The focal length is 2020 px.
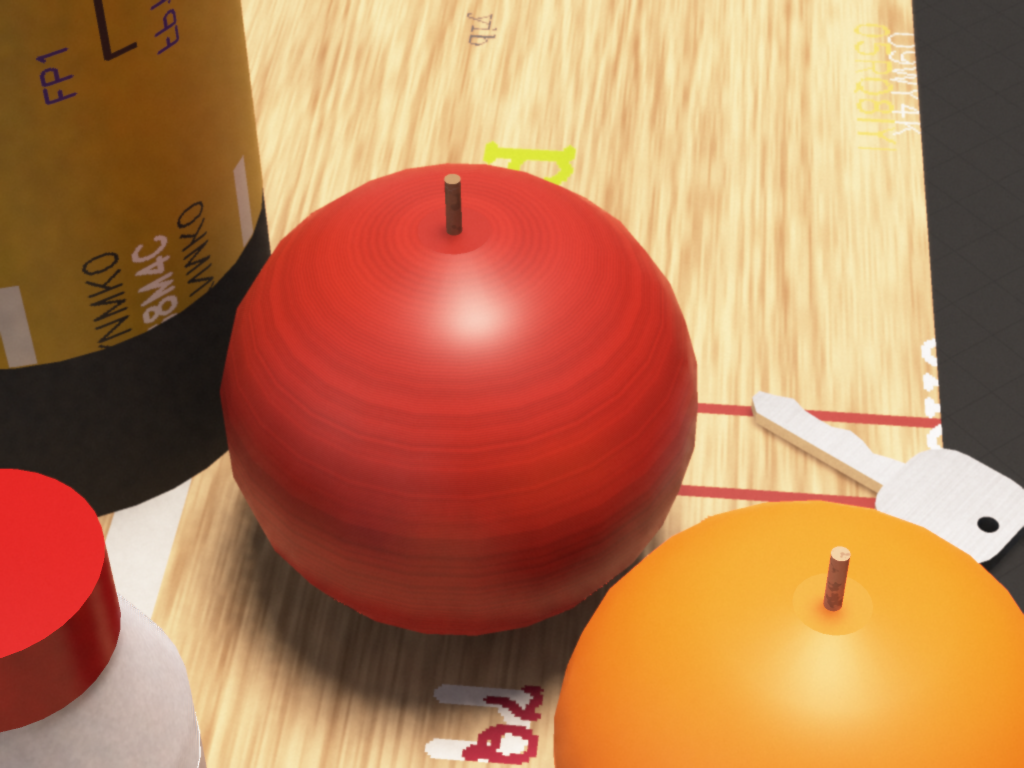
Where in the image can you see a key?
(913, 486)

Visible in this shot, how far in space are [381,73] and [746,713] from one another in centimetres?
24.6

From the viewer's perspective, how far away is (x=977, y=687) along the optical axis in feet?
0.866

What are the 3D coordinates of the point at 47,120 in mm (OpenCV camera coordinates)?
(-71, -41, 310)

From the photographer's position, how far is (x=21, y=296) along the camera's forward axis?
331 millimetres

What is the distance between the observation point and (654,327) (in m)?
0.318

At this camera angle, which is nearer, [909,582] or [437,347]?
[909,582]

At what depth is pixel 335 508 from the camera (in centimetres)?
30.9

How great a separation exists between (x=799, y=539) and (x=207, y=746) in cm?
11.3

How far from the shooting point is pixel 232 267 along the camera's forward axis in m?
0.361

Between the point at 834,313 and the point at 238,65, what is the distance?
135 millimetres

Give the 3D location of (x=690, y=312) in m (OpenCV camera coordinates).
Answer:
(0.036, -0.015, 0.410)

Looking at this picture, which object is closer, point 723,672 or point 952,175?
point 723,672

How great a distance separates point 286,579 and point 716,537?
104 millimetres

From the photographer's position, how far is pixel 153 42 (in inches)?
12.42

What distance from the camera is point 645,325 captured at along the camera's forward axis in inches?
12.48

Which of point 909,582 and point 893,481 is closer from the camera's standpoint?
point 909,582

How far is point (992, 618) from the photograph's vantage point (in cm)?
27.3
